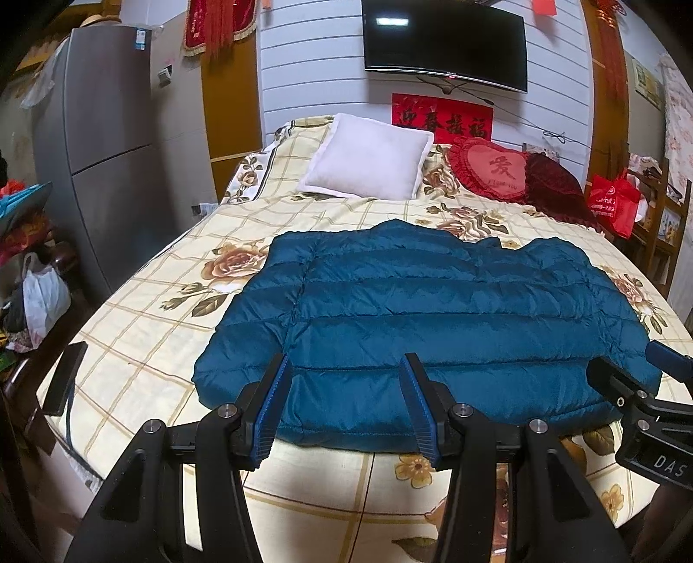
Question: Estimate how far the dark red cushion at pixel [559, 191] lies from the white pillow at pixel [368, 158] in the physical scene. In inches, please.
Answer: ~37.8in

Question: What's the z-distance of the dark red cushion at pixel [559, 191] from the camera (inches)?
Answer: ~35.9in

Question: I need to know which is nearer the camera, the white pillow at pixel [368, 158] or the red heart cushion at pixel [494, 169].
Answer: The white pillow

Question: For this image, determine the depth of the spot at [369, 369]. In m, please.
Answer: ~0.215m

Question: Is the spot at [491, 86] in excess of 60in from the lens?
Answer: No

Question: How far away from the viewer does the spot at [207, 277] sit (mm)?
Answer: ~460mm

